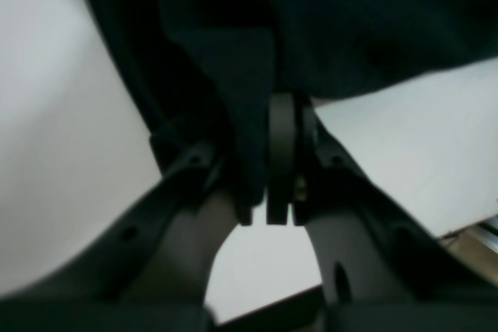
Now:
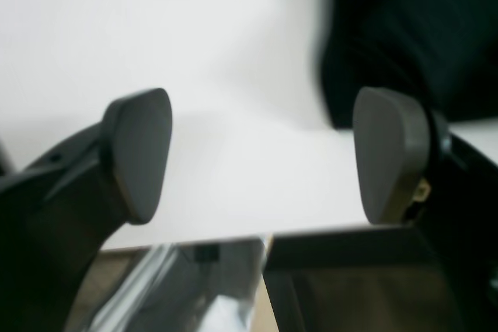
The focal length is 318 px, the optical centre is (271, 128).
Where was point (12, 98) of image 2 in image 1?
out of view
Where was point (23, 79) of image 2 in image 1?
out of view
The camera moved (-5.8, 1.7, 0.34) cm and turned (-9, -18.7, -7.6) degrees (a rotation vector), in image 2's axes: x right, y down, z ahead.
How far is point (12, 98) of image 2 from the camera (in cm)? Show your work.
Match in image 1: out of view, so can't triangulate
Depth by eye ≈ 27.4 cm
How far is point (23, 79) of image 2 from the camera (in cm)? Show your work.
Match in image 1: out of view, so can't triangulate
Depth by eye ≈ 26.4 cm
